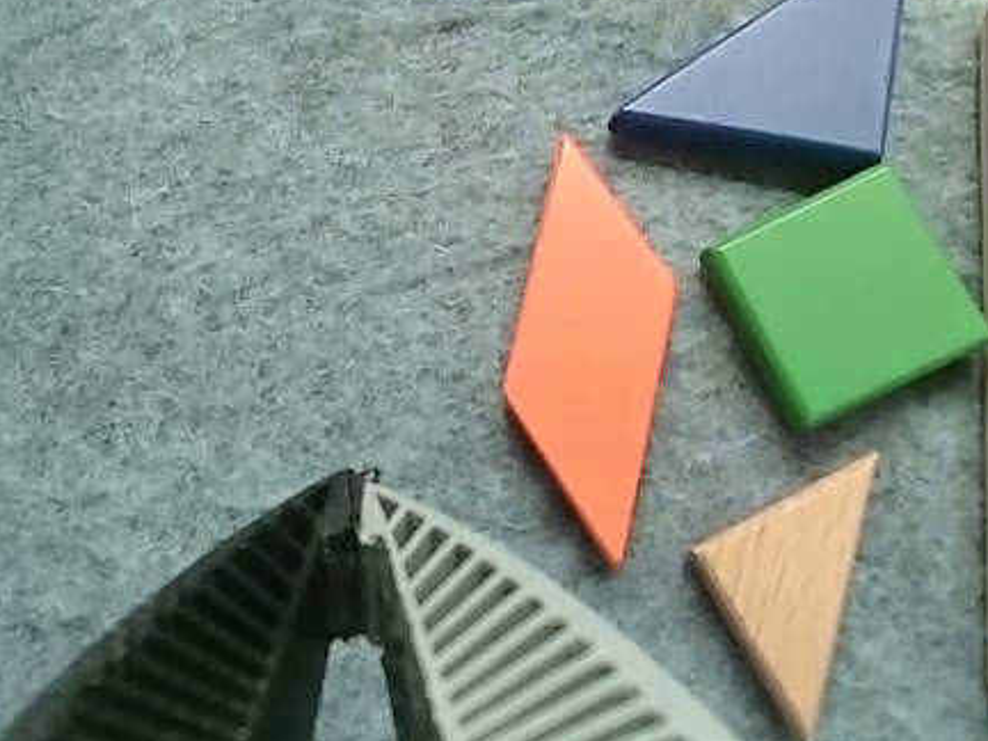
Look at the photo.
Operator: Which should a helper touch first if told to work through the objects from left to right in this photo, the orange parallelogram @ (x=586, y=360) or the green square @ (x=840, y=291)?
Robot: the orange parallelogram
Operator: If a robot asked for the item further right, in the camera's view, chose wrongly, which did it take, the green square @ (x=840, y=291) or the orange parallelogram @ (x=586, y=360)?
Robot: the orange parallelogram
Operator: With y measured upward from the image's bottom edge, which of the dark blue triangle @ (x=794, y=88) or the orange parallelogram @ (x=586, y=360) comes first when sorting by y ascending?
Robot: the orange parallelogram
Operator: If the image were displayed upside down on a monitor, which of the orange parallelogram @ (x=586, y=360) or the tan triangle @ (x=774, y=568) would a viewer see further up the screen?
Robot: the tan triangle
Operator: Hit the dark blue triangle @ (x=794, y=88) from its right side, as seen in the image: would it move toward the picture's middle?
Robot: yes
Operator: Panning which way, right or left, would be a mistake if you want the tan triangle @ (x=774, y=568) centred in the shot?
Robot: left
